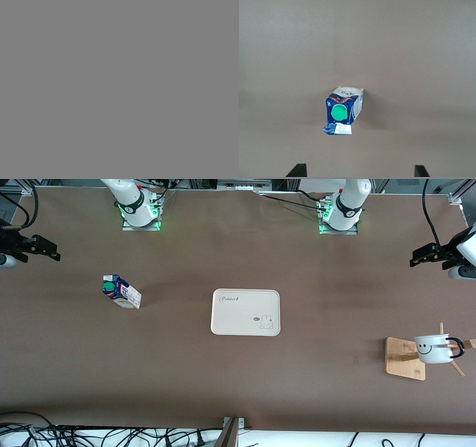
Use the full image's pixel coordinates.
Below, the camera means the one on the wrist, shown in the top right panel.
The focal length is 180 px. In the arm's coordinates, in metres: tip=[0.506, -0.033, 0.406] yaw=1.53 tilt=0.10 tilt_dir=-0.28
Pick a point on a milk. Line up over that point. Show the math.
Milk: at (342, 112)
Where the gripper would land: (372, 94)
Offset right in the image ≈ -0.056 m
Offset up in the image ≈ -0.003 m
Image right, in the arm's axes = (cos(yaw), sin(yaw)) = (cos(1.53), sin(1.53)) = (0.041, 0.999)
Image up, in the arm's axes = (-sin(yaw), cos(yaw)) = (-0.999, 0.041)
Move = offset right × image right + offset up × image up = -0.056 × (0.041, 0.999) + (-0.003) × (-0.999, 0.041) = (0.001, -0.056) m
Target = tip + move = (0.506, -0.033) + (0.001, -0.056) = (0.507, -0.089) m
Length of the move = √(0.001² + (-0.056)²) = 0.056 m
Already lined up (within 0.02 m)? 0.056 ≥ 0.02, so no
